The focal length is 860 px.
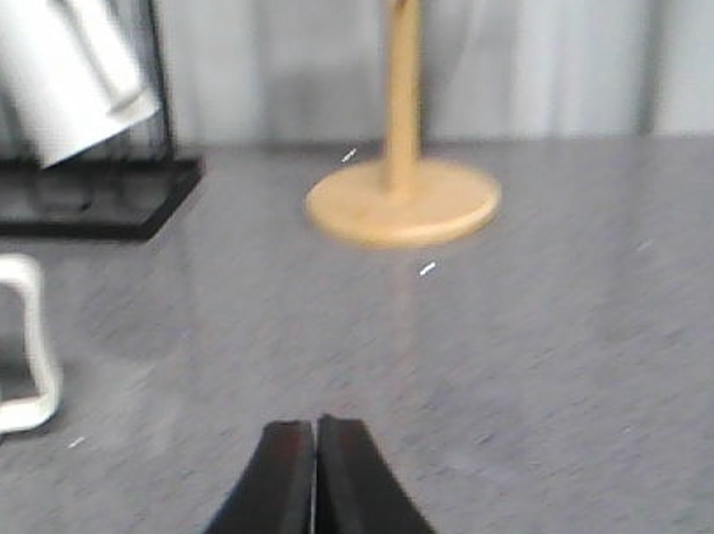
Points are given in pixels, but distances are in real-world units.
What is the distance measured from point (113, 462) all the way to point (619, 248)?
328mm

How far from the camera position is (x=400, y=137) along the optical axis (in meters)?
0.593

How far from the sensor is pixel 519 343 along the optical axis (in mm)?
445

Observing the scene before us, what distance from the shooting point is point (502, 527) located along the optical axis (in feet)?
1.079

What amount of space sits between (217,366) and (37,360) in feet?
0.307

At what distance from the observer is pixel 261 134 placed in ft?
2.574

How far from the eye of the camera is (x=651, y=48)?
69.6 cm

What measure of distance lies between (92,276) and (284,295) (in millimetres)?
128

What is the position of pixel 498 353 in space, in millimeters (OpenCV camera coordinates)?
(71, 44, 437)

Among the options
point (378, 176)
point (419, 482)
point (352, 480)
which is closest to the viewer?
point (352, 480)

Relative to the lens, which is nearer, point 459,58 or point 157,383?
point 157,383

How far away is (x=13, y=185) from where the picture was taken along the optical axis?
668 mm

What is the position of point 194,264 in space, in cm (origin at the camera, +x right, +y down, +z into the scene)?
(-10.4, -0.2, 55.0)

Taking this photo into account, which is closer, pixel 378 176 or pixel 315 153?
pixel 378 176

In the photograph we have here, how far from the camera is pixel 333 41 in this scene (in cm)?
73.9

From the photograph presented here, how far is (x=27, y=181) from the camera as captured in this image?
2.209ft

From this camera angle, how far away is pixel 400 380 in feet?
1.374

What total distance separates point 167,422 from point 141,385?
3.6 centimetres

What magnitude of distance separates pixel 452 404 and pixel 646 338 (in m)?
0.115

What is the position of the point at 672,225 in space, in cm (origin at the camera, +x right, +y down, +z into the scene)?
(20.0, -2.6, 56.5)

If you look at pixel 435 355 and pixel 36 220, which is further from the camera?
pixel 36 220

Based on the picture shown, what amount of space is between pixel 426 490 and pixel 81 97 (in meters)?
0.340

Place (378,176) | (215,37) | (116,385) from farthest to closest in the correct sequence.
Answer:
(215,37) → (378,176) → (116,385)
